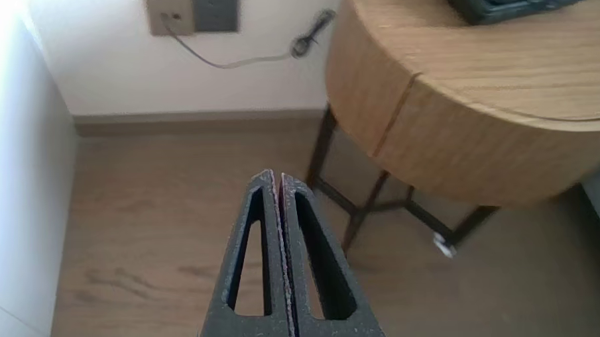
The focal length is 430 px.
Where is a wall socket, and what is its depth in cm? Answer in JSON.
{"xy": [171, 4], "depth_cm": 79.7}
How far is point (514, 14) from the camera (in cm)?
47.7
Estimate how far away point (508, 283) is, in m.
0.926
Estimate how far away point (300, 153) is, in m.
1.105
